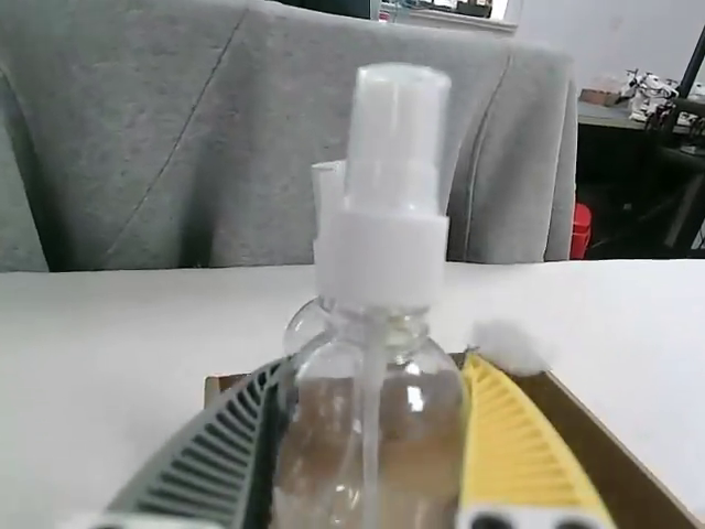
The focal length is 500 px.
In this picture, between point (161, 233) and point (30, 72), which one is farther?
point (161, 233)

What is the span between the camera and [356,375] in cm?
9.6

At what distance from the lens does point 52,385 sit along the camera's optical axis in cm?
26.8

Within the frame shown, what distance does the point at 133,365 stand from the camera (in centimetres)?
28.9

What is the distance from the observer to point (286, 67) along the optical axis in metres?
0.33

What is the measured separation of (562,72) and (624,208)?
1468 mm

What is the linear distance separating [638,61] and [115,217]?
7.649 ft

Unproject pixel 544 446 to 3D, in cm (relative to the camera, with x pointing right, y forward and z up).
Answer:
(3.4, 9.0, -3.3)

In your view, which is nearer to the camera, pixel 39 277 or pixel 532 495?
pixel 532 495

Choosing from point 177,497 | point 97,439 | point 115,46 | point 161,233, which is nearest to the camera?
point 177,497

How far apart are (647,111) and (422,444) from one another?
1.84 meters

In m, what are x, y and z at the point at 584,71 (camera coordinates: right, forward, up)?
(0.959, 2.077, 0.809)

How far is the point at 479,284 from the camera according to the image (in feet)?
1.41

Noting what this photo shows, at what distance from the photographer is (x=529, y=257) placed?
18.58 inches

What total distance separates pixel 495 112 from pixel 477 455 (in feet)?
1.21

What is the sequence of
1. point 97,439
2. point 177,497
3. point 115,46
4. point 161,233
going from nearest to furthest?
point 177,497 → point 97,439 → point 115,46 → point 161,233

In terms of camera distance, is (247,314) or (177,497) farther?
(247,314)

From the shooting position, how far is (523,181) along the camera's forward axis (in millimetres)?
438

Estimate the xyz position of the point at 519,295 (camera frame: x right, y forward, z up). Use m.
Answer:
(0.140, 0.421, -0.026)

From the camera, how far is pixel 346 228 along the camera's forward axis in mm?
90

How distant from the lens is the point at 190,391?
0.28 m

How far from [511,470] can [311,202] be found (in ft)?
1.03

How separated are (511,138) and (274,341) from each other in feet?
0.87
